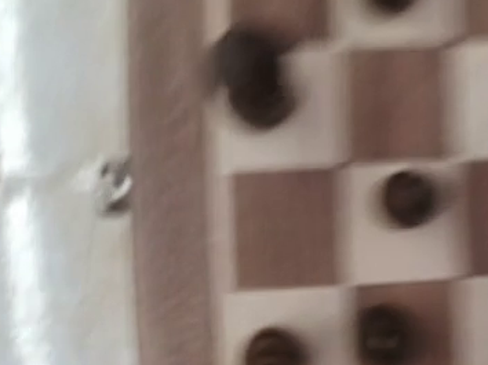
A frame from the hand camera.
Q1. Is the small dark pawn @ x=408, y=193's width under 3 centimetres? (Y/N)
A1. Y

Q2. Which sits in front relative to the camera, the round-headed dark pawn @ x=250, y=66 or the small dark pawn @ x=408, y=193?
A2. round-headed dark pawn

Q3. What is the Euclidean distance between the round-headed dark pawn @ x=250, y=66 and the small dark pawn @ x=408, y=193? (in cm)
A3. 6

